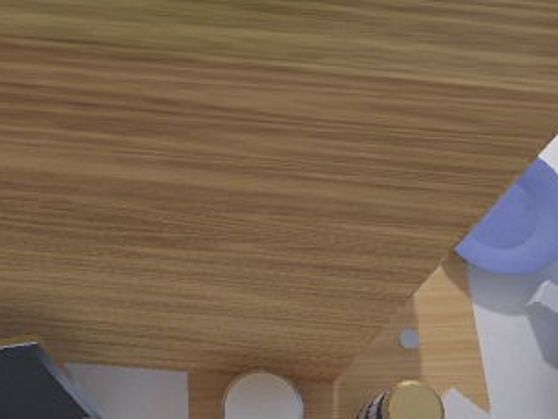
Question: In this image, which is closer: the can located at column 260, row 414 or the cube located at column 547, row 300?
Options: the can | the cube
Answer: the can

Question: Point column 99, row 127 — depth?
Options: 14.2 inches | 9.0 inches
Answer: 9.0 inches

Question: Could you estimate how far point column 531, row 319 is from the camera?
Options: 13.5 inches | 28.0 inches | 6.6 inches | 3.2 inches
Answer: 28.0 inches

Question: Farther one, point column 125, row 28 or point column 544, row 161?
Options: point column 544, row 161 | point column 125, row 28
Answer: point column 544, row 161

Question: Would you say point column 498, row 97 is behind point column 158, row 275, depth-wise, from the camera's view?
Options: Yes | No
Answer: No

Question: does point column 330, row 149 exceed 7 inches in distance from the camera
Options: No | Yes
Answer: Yes

